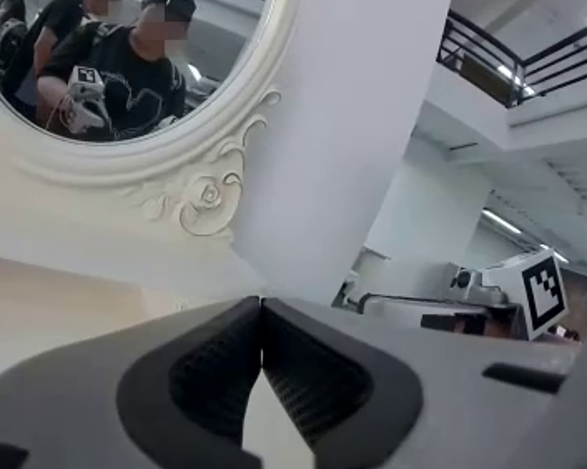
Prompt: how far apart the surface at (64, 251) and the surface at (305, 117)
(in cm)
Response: ~66.0 cm

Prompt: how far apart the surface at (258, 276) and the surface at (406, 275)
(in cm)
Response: ~386.5 cm

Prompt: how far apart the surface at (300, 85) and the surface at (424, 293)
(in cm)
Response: ~415.1 cm

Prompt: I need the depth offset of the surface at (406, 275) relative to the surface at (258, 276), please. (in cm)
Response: The surface at (406, 275) is 337.7 cm farther back.

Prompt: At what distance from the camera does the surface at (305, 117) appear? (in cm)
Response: About 67.7 cm.

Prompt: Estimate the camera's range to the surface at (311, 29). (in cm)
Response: That's 60.8 cm.

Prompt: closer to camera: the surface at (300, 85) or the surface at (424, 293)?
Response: The surface at (300, 85) sits closer.

